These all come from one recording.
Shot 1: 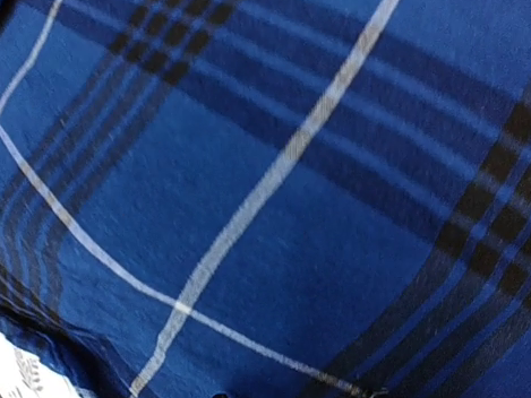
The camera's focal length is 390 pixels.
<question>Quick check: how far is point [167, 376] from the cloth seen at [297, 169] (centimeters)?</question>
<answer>7.2 cm</answer>
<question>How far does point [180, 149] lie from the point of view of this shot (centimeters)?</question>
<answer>9.5 cm</answer>
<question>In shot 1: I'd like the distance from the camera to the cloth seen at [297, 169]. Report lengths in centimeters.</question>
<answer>8.6 cm</answer>
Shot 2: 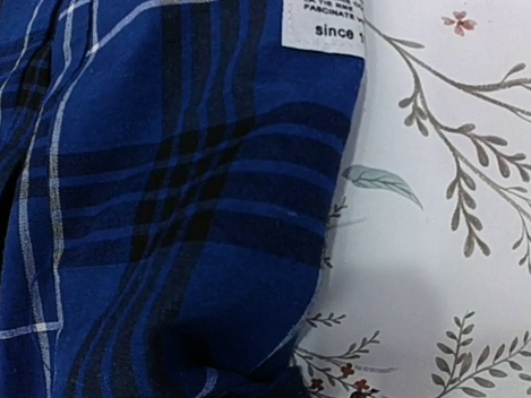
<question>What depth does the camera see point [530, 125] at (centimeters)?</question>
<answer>10.0 cm</answer>
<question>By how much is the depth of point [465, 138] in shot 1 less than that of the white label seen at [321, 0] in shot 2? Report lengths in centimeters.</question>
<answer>3.2 cm</answer>
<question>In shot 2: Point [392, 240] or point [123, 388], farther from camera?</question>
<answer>Point [392, 240]</answer>
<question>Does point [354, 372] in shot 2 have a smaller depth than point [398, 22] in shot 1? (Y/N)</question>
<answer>N</answer>
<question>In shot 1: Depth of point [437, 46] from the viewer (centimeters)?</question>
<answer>7.4 cm</answer>
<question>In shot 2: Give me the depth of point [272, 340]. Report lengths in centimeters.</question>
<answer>9.4 cm</answer>
